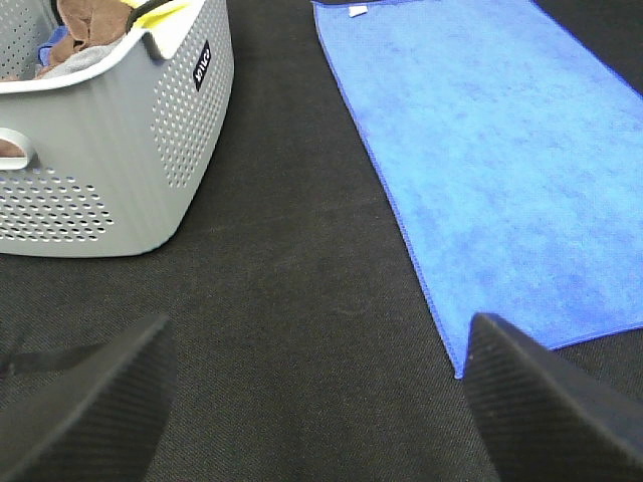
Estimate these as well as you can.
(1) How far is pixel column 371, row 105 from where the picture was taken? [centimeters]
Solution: 59.1
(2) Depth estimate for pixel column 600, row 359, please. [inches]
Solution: 14.9
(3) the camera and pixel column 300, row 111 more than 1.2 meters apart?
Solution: no
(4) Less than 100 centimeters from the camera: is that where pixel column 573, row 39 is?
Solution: yes
